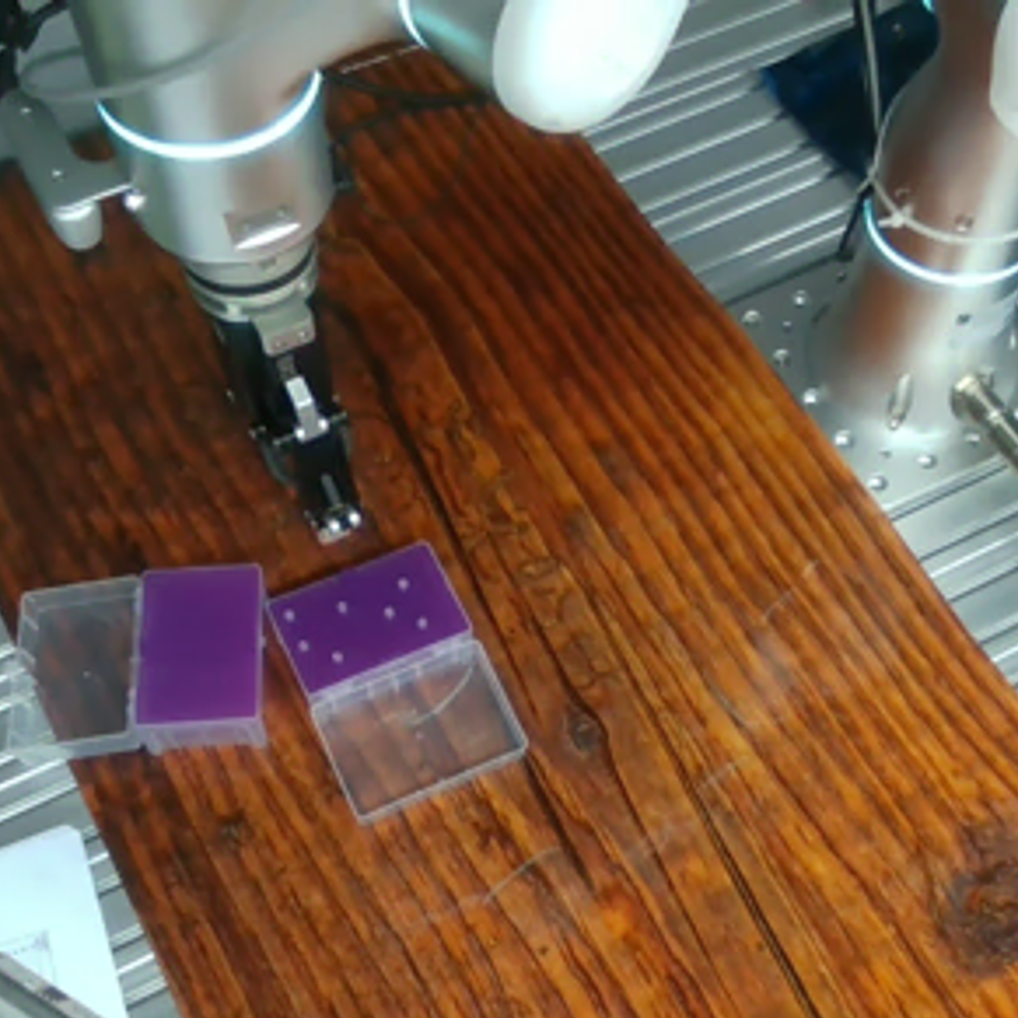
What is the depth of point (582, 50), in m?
0.654
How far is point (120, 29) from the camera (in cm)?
65.5
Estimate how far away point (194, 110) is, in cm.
68.8
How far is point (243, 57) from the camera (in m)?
0.675
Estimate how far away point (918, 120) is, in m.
1.031
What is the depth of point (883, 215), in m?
1.108
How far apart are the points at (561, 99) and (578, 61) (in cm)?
1.8
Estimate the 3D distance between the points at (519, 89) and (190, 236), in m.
0.188
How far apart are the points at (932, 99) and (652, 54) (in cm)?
38.6
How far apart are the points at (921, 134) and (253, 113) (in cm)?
50.0
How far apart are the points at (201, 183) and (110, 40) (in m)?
0.079
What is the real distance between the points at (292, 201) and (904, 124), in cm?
47.0
